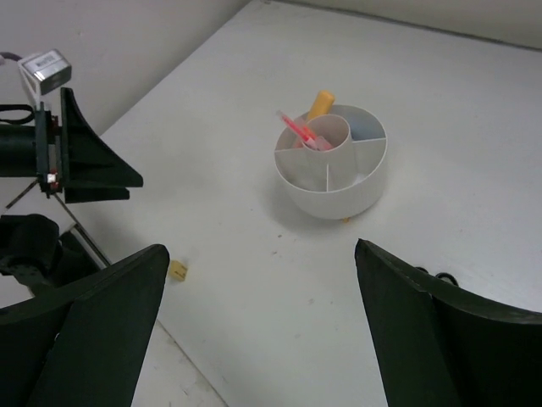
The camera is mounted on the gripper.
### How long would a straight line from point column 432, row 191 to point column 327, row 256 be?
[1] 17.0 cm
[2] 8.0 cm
[1]

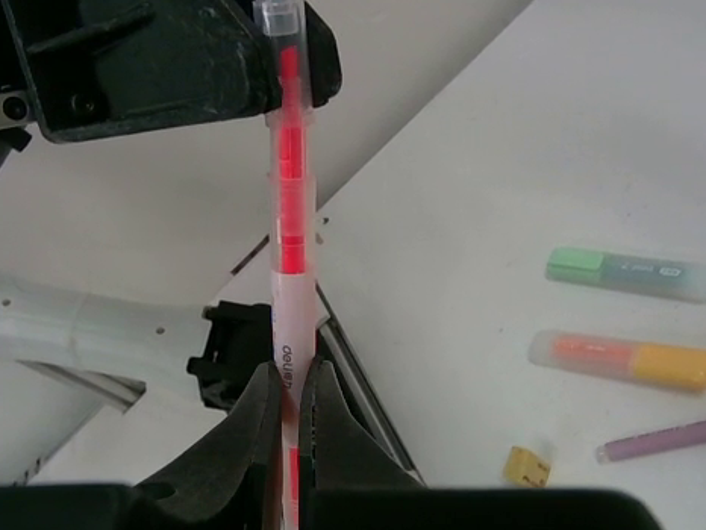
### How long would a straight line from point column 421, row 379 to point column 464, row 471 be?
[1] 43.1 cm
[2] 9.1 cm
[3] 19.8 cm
[2]

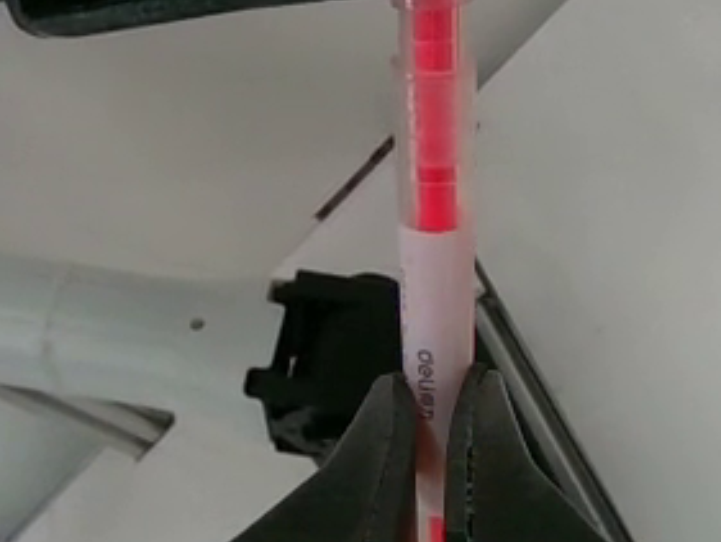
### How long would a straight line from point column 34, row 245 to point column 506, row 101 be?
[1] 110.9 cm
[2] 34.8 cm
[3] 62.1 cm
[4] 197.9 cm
[2]

